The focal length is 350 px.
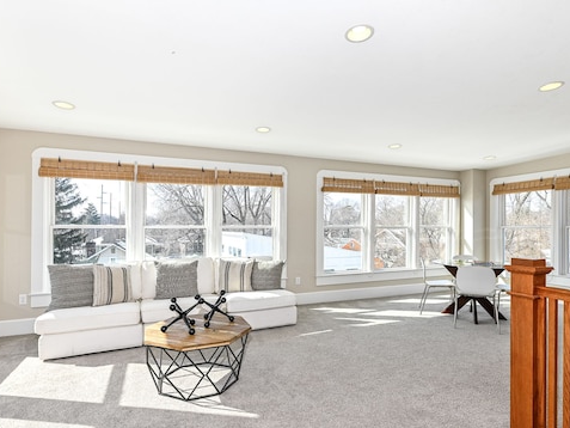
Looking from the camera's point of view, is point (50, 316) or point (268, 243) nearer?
point (50, 316)

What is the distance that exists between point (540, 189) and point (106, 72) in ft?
20.5

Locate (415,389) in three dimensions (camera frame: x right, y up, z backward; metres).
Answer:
(1.02, -1.37, -2.67)

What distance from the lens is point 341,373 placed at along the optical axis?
2.95 m

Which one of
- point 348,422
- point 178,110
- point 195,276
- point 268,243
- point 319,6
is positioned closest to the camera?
point 319,6

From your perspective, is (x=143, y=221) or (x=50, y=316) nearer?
(x=50, y=316)

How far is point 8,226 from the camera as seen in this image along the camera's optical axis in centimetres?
406

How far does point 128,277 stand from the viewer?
156 inches

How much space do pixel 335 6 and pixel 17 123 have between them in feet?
12.6

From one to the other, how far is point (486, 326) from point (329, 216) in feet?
8.99

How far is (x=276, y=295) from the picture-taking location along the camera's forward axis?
170 inches

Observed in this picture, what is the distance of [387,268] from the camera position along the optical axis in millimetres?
6370

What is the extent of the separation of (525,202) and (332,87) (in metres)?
5.02

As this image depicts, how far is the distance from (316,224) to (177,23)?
403 cm

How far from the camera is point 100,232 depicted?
4.47 meters

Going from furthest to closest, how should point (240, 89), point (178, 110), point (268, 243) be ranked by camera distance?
1. point (268, 243)
2. point (178, 110)
3. point (240, 89)

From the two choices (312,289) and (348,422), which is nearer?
(348,422)

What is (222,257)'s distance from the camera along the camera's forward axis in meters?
4.96

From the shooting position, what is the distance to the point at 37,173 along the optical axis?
4162 mm

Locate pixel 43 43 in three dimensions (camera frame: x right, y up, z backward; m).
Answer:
(-1.52, 1.07, -2.25)

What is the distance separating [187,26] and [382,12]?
1104 mm

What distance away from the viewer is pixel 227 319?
307 cm

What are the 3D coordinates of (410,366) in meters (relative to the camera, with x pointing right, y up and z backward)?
(1.14, -1.38, -3.11)
